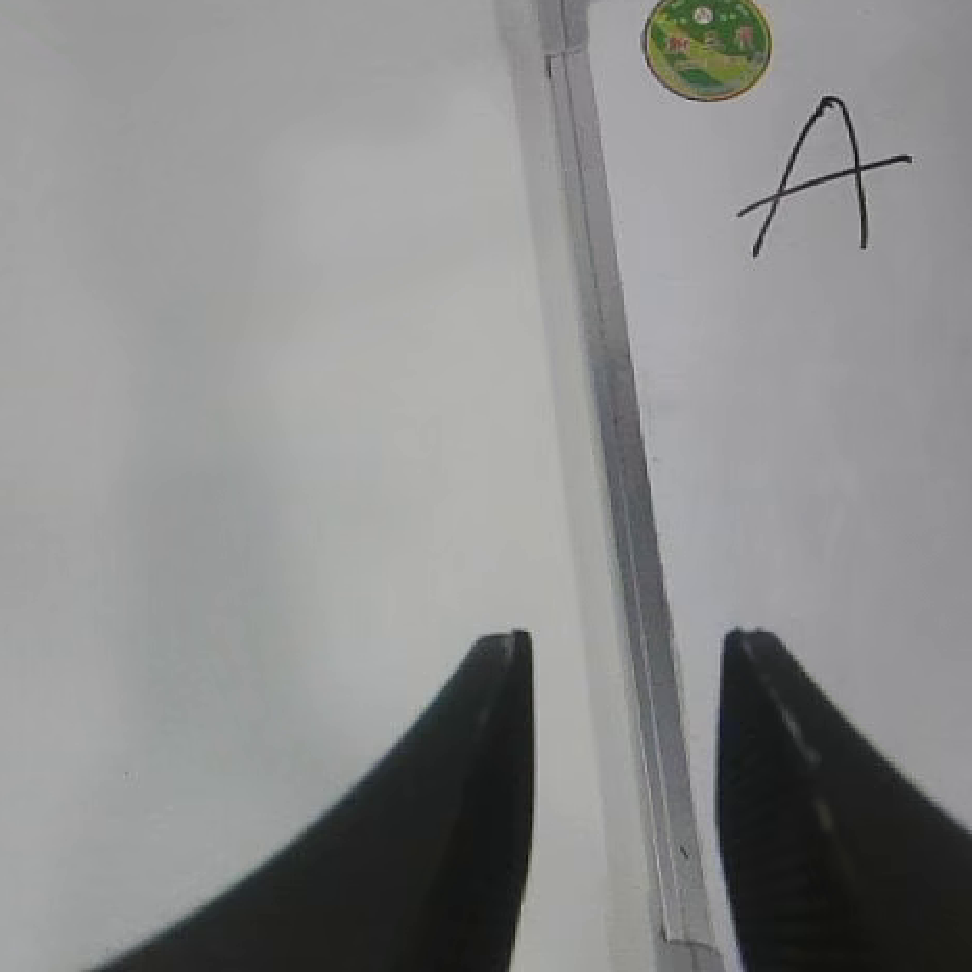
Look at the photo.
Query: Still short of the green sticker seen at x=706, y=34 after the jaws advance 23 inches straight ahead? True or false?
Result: false
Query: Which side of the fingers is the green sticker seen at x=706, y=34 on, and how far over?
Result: right 1.4 inches
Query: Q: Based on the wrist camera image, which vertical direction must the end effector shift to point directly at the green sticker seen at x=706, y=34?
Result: up
